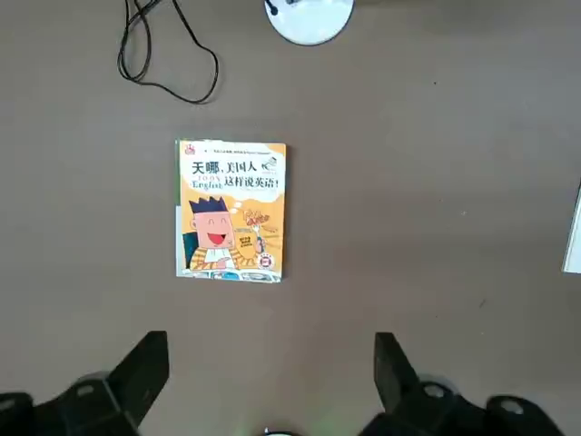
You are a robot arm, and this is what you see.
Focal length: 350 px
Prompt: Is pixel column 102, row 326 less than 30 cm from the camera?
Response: no

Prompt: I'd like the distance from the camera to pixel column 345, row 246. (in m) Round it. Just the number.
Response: 0.63

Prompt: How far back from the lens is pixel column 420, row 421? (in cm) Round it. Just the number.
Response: 8

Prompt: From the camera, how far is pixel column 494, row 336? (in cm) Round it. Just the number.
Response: 65

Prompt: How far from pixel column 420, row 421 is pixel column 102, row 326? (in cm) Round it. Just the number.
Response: 72

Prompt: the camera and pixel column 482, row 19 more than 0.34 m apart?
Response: yes

